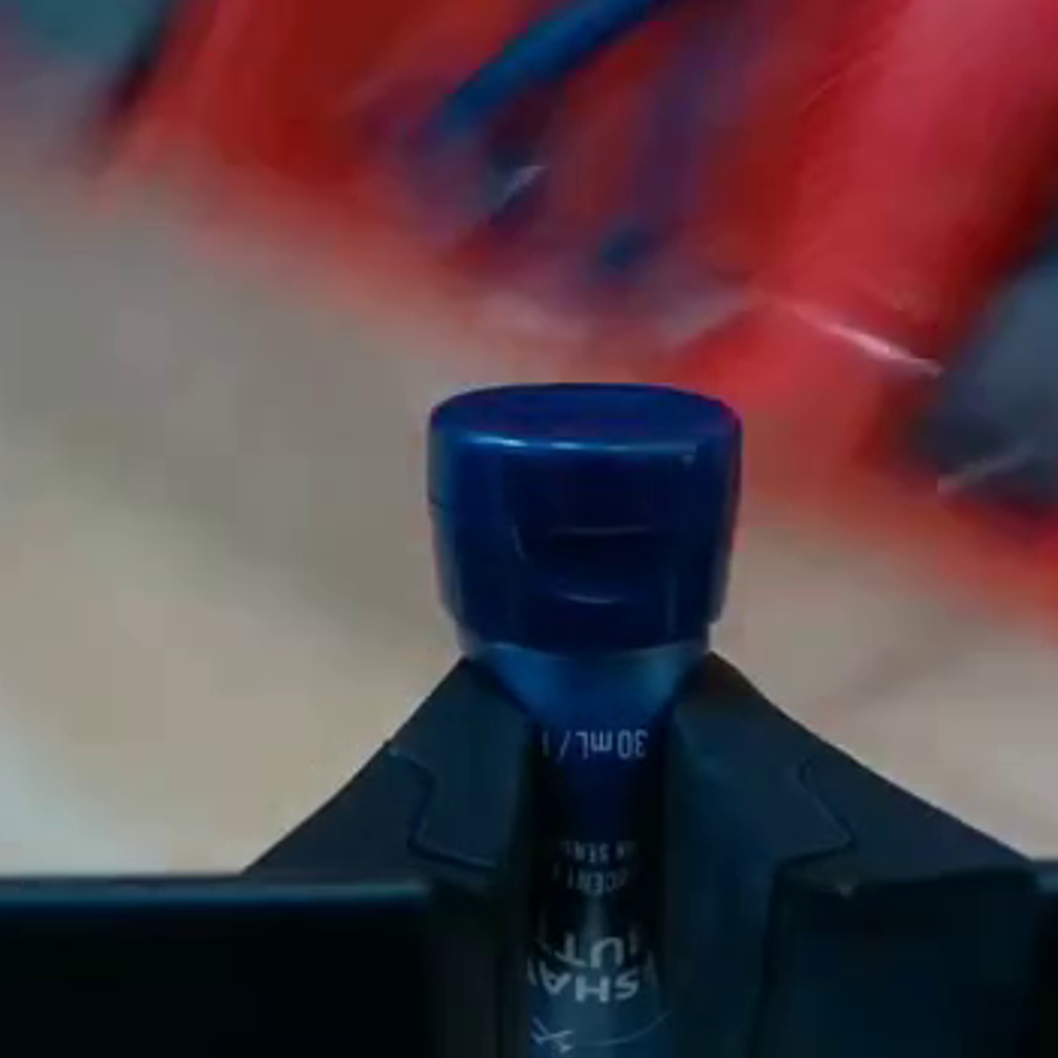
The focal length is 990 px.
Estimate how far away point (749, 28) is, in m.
0.215
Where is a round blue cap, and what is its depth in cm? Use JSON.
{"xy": [580, 468], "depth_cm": 7.9}
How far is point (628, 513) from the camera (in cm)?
8.0
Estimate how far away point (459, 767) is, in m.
0.071
